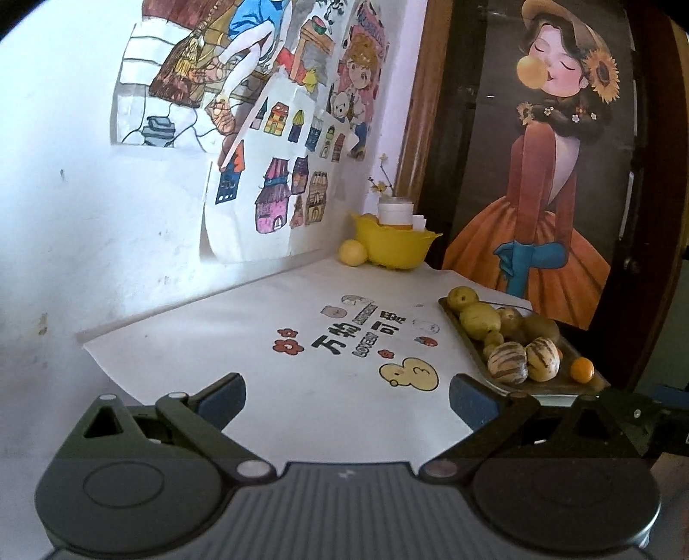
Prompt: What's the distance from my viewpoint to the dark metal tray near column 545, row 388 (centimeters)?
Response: The dark metal tray near column 545, row 388 sits about 30.3 centimeters away.

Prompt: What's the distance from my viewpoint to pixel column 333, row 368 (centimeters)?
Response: Pixel column 333, row 368 sits about 29.1 centimeters away.

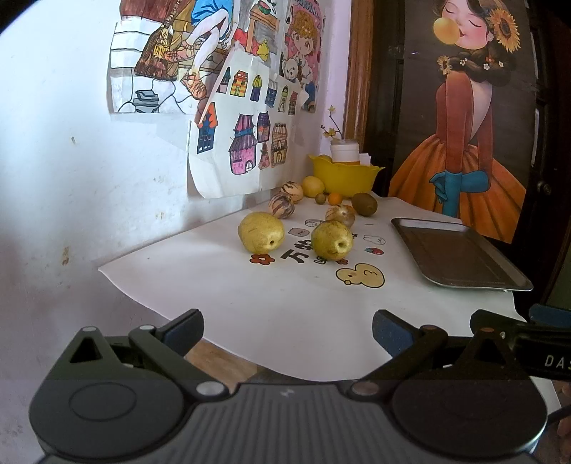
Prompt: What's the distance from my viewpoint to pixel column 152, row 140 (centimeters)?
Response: Pixel column 152, row 140 sits about 28.1 centimeters away.

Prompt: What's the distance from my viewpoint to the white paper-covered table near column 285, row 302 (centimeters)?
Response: The white paper-covered table near column 285, row 302 sits about 25.1 centimeters away.

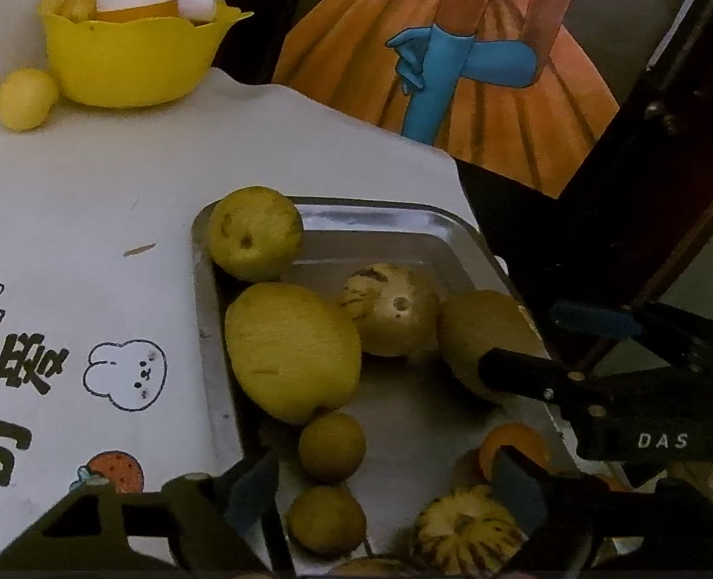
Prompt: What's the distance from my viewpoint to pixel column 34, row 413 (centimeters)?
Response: Pixel column 34, row 413 sits about 14.9 centimeters away.

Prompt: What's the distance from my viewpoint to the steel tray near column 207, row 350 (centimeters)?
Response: The steel tray near column 207, row 350 sits about 19.4 centimeters away.

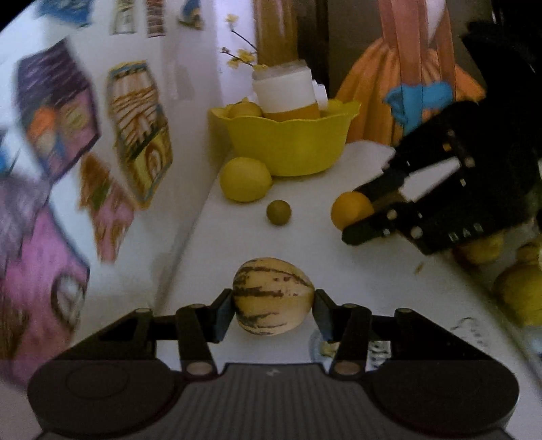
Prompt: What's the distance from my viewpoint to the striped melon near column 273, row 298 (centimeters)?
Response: The striped melon near column 273, row 298 sits about 13.9 centimeters away.

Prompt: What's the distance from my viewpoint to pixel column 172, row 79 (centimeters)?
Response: Pixel column 172, row 79 sits about 19.7 centimeters away.

